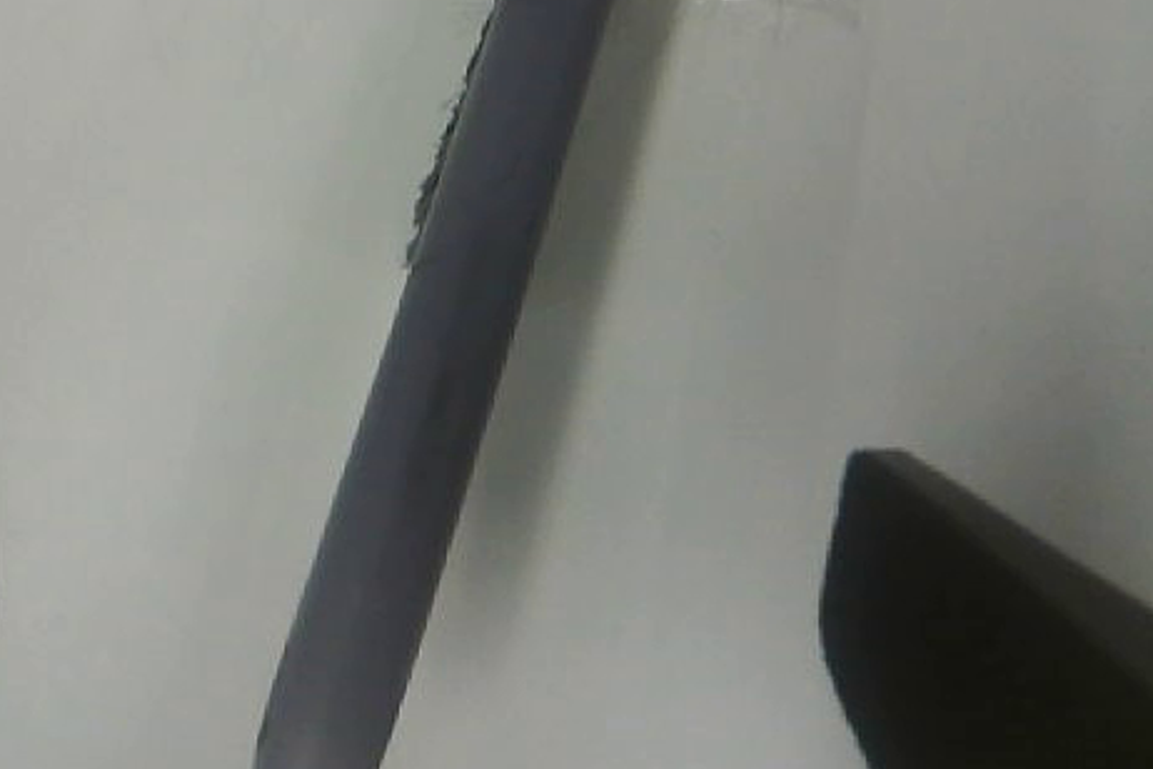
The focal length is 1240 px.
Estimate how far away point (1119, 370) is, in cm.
40.2
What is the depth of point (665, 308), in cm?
40.6
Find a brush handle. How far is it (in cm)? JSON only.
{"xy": [398, 498], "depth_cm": 27.4}
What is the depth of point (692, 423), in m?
0.40
